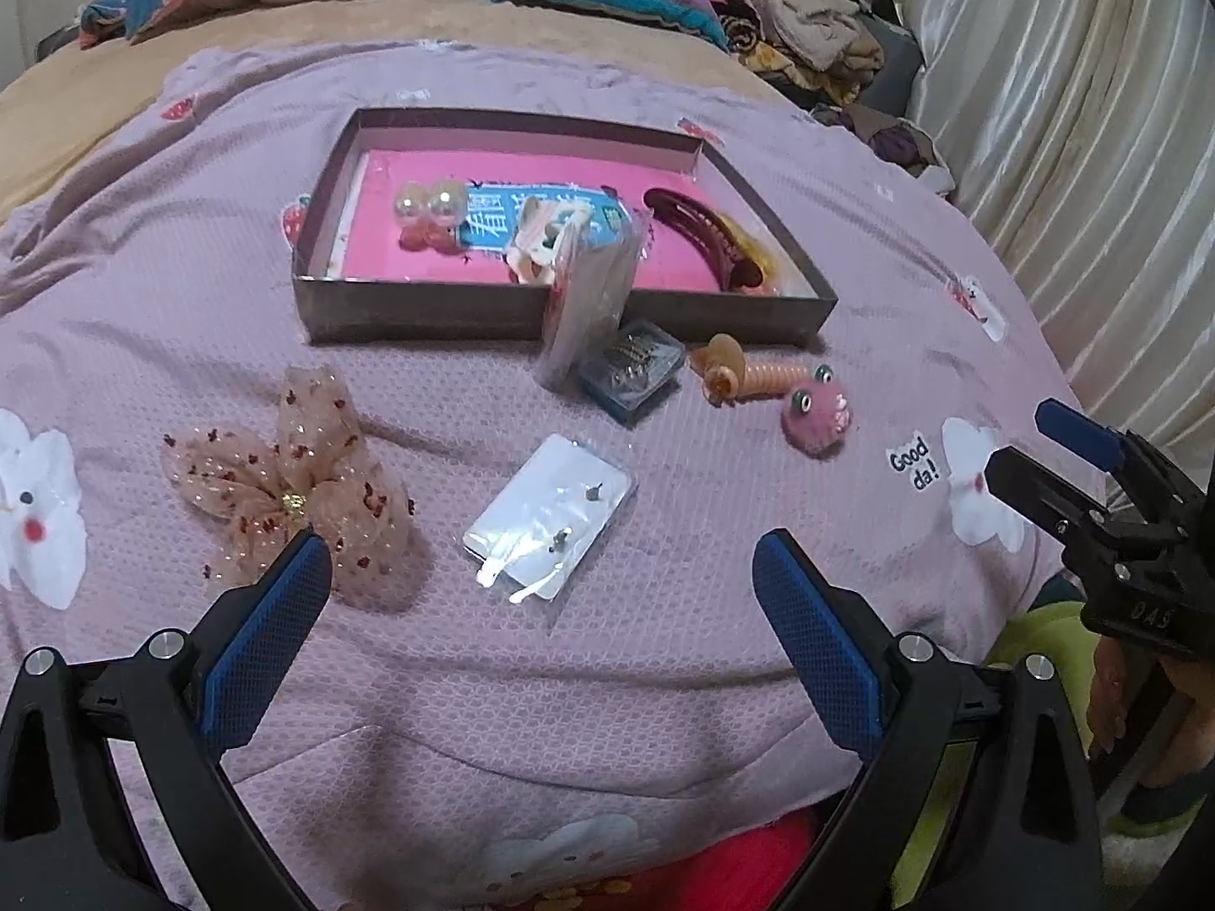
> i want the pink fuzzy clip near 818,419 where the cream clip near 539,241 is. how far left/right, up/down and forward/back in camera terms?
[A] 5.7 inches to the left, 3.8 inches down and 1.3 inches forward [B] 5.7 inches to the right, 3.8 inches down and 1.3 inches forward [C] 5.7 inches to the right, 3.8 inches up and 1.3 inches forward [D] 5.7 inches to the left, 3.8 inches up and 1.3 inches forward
D
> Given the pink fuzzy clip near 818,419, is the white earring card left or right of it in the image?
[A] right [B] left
B
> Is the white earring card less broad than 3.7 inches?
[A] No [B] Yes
B
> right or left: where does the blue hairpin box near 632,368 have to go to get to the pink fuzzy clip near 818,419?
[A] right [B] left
A
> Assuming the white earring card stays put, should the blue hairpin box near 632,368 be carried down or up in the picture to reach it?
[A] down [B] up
A
